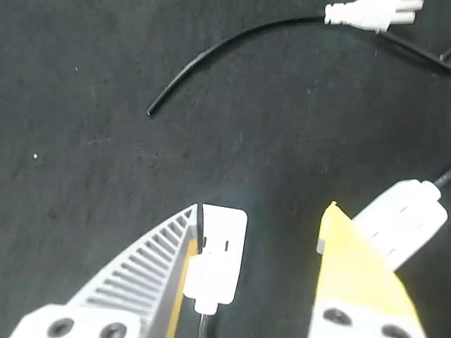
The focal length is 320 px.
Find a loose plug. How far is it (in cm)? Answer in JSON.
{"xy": [373, 13], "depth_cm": 18.9}
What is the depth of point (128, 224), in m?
0.19
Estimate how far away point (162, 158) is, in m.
0.19
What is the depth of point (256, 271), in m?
0.19
